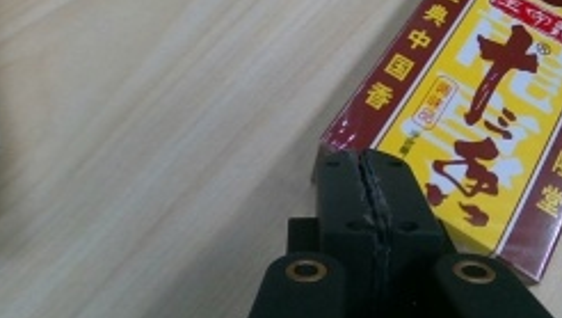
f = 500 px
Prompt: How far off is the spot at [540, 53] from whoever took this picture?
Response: 13.8 centimetres

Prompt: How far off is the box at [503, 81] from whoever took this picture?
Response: 13.4 centimetres

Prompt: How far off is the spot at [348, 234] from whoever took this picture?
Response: 7.5 centimetres

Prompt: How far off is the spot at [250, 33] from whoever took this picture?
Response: 15.8 centimetres

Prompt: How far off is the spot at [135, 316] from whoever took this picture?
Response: 12.2 centimetres

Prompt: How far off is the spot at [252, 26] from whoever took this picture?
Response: 15.9 centimetres

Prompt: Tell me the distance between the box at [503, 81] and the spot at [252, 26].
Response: 7.8 centimetres

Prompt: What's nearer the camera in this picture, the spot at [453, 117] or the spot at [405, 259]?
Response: the spot at [405, 259]

